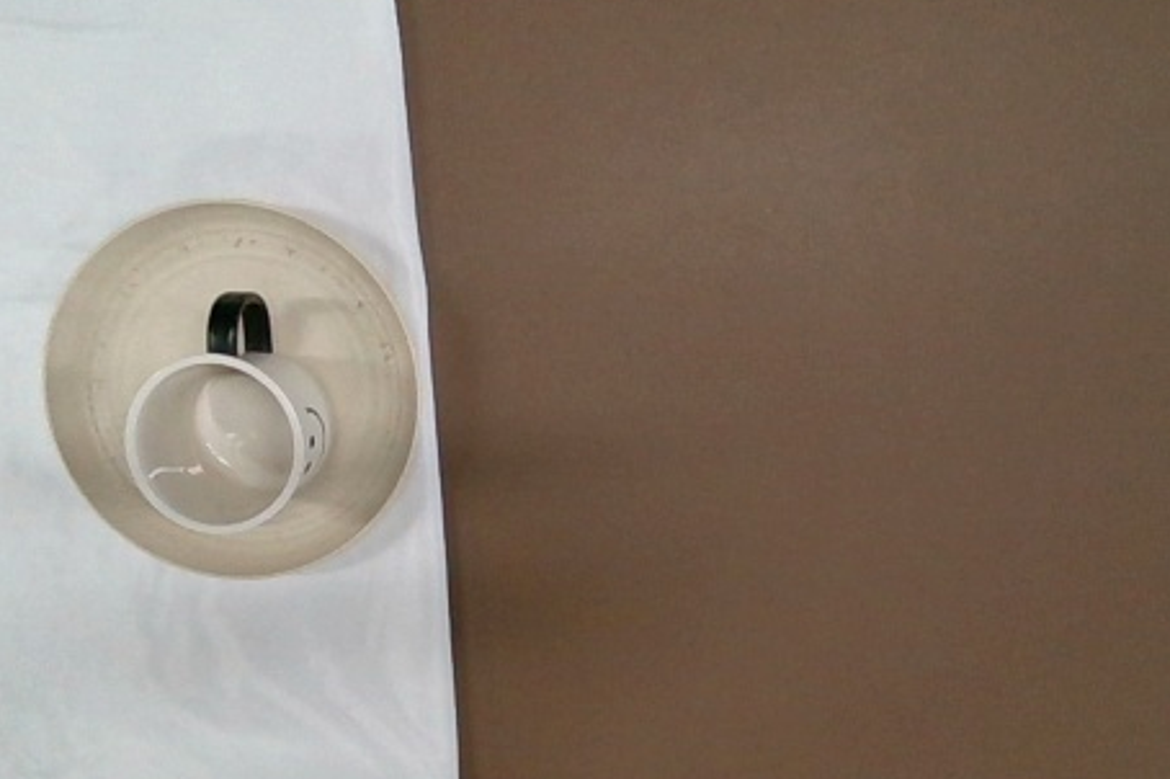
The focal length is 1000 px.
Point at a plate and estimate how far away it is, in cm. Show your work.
Pixel: (114, 331)
Edge pixels: (230, 202), (230, 576)
Span in pixels = 576 − 202 = 374 px
Real span ≈ 22.6 cm
Depth = focal length × real span ÷ span in pixels = 1000 × 22.6 ÷ 374 = 60.4 cm
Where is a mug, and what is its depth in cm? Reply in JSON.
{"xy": [230, 439], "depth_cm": 61.4}
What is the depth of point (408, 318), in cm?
60.4
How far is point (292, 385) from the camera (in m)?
0.55
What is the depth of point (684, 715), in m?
0.65
